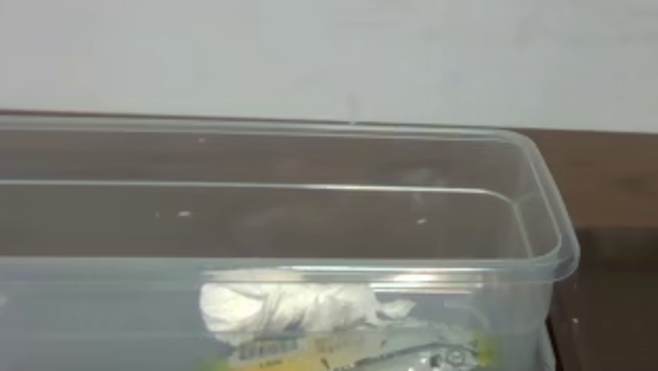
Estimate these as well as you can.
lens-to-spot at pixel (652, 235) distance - 41 centimeters
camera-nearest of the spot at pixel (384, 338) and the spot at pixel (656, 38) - The spot at pixel (384, 338)
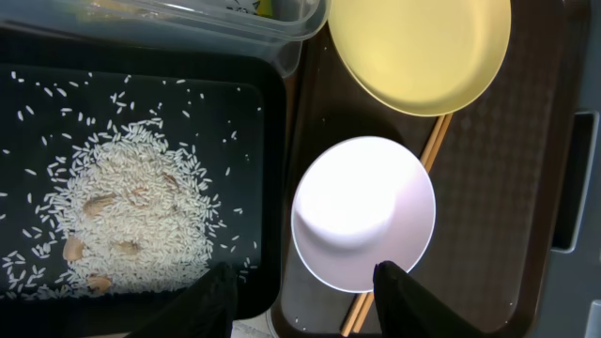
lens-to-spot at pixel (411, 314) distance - 6 centimeters
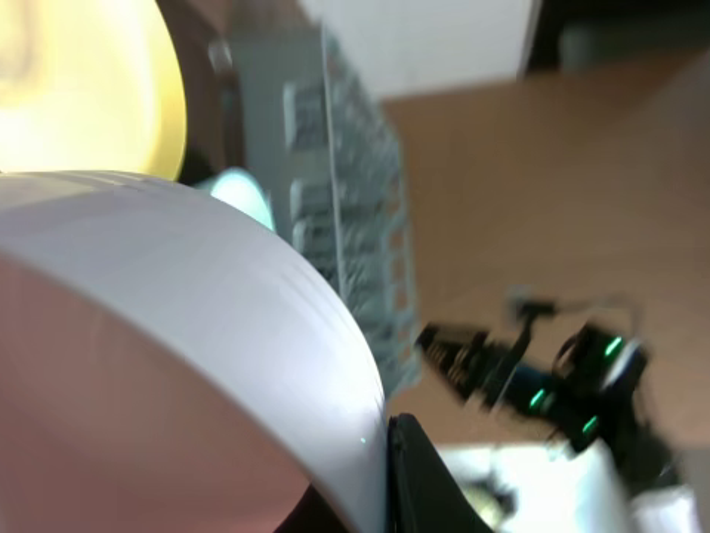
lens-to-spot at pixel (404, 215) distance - 93 centimeters
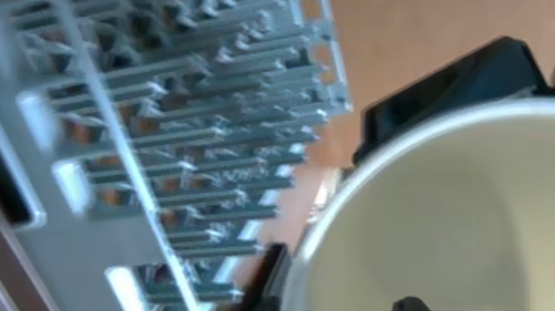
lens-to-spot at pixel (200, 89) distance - 51 centimeters
